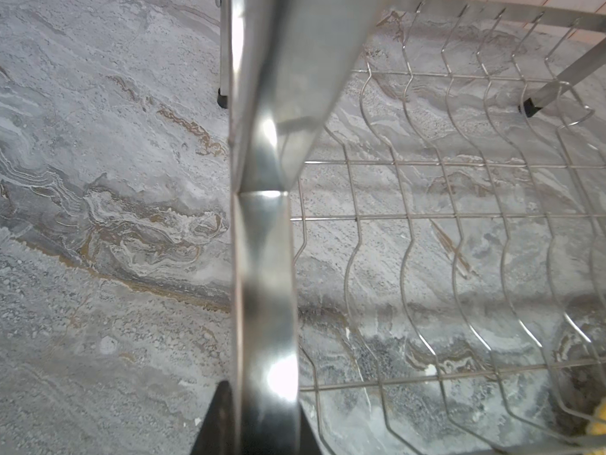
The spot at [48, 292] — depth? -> about 16.1 centimetres
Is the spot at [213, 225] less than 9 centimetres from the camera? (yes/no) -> no
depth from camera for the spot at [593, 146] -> about 35.3 centimetres
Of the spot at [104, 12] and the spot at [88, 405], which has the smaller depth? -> the spot at [88, 405]
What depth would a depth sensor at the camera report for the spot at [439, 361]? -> about 22.4 centimetres
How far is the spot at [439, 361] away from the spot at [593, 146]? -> about 28.6 centimetres
